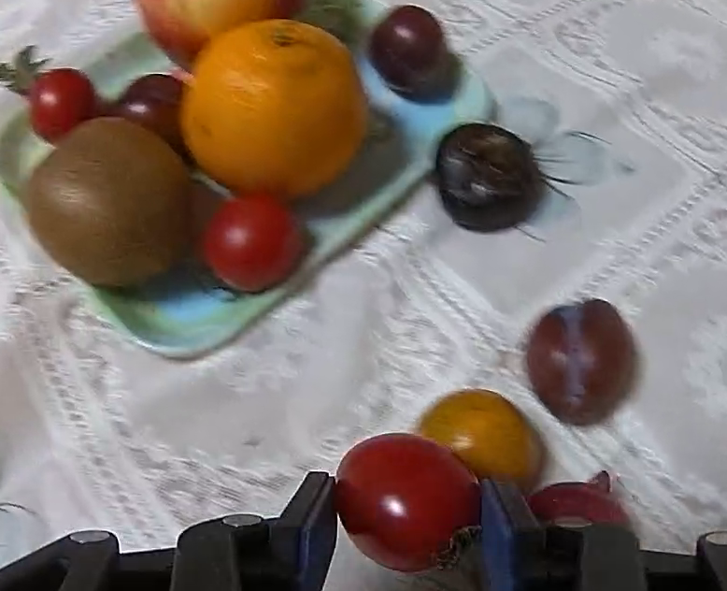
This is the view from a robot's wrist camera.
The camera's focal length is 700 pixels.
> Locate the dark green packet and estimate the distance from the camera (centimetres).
This photo doesn't show any dark green packet.
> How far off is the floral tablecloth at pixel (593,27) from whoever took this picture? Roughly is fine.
33 centimeters
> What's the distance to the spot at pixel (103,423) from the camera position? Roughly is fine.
22 centimeters
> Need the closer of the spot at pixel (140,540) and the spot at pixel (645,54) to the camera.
The spot at pixel (140,540)
